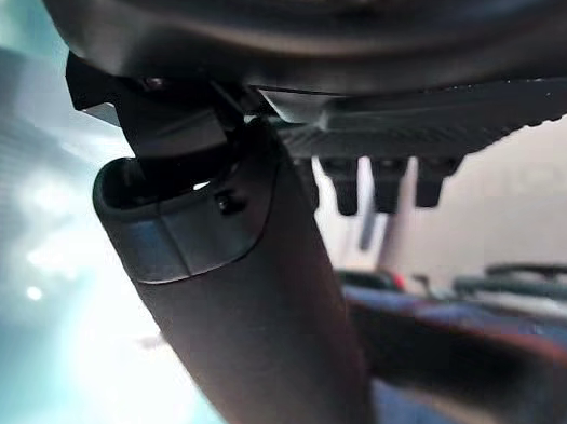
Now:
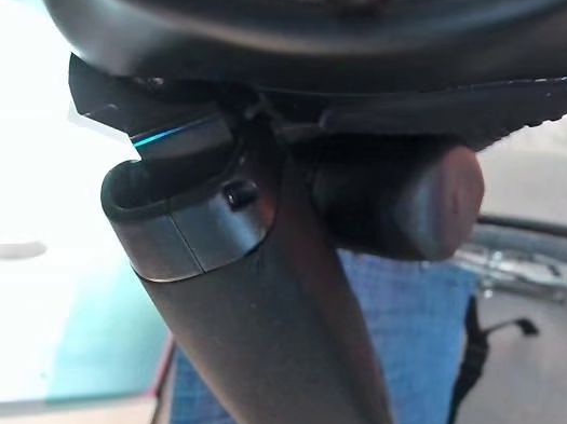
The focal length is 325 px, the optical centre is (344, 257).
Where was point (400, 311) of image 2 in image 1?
hidden
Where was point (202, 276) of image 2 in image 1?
on the gripper
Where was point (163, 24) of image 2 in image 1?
on the gripper
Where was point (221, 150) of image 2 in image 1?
on the gripper
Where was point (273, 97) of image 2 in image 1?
on the gripper
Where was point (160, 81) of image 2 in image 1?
on the gripper
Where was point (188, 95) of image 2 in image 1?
on the gripper
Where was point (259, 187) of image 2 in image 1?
on the gripper
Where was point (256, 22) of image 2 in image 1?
on the gripper
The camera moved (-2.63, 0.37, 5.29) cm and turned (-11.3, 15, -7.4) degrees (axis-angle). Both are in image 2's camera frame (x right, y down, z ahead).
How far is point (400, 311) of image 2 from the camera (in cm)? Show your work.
Same point in image 1: hidden, so can't triangulate
Estimated depth ≈ 35.9 cm
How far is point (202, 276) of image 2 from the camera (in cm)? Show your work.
Same point in image 1: it moves with the camera, so can't triangulate
Estimated depth ≈ 5.6 cm
